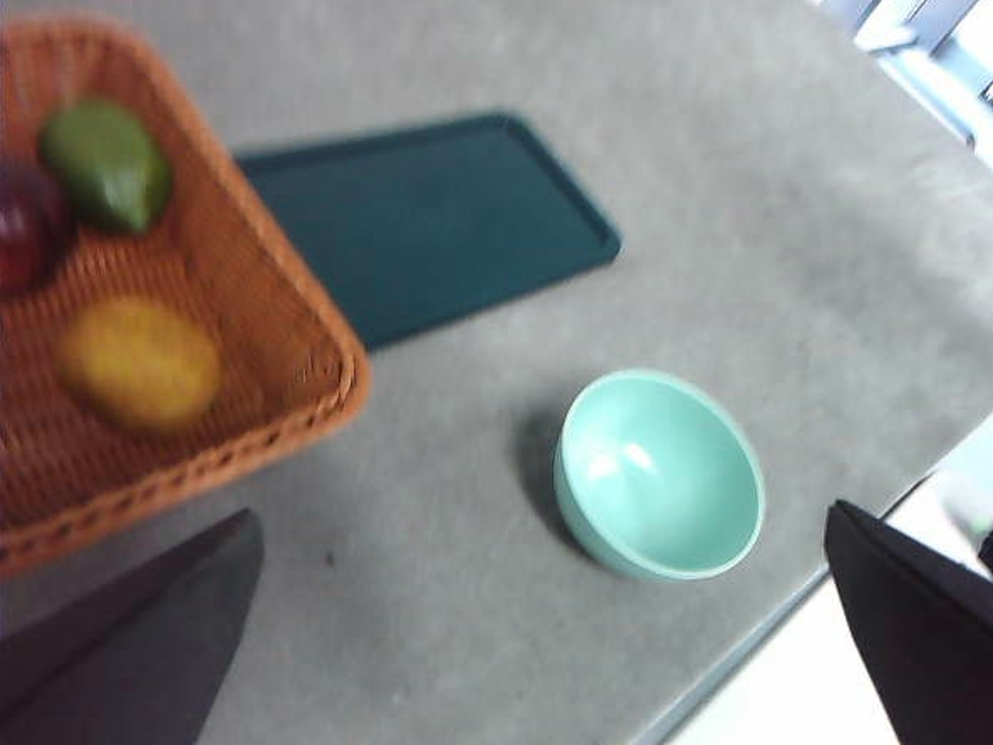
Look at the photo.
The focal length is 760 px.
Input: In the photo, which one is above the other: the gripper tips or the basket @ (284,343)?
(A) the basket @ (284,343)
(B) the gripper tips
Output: A
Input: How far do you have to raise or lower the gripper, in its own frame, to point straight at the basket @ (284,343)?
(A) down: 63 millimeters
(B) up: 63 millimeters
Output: A
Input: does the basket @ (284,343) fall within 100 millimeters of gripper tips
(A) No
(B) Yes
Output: A
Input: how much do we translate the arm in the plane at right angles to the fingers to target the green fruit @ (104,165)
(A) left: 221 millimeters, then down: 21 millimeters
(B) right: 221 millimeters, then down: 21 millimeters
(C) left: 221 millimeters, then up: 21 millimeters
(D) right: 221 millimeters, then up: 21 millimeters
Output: C
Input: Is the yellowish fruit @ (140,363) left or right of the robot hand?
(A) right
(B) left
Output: B
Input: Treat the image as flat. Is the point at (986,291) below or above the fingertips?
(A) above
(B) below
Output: A
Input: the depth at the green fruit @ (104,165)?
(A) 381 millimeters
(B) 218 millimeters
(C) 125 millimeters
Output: A
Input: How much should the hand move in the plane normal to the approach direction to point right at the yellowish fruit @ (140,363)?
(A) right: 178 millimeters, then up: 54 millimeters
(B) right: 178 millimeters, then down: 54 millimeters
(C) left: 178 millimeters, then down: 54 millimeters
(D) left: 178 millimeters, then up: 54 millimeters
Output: C
